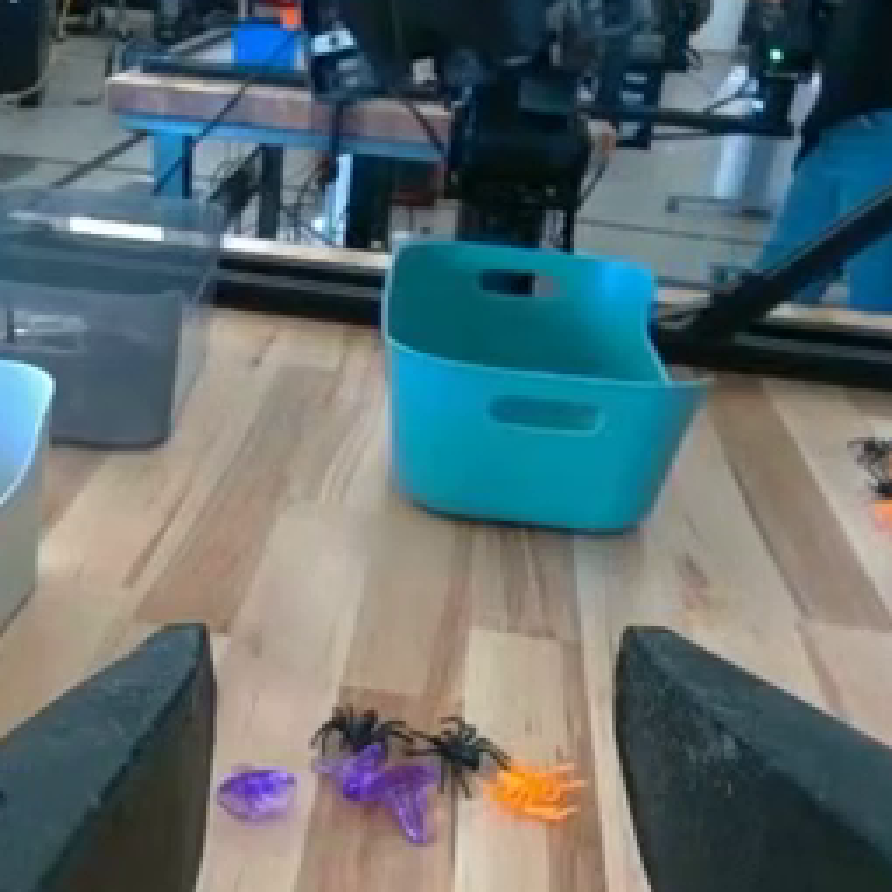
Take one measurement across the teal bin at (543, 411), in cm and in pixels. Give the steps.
Physical span ~ 12.8 cm
Edge pixels: (394, 373), (697, 406)
Span in pixels = sqrt((697 - 394)**2 + (406 - 373)**2) = 305 px
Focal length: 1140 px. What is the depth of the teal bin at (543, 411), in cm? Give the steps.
Distance from the camera = focal length * physical span / span in pixels = 1140 * 12.8 / 305 = 47.8 cm
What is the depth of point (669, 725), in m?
0.092
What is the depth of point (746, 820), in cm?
8.0
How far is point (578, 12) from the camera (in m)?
0.522
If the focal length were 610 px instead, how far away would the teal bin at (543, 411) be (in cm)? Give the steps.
Distance from the camera = focal length * physical span / span in pixels = 610 * 12.8 / 305 = 25.6 cm
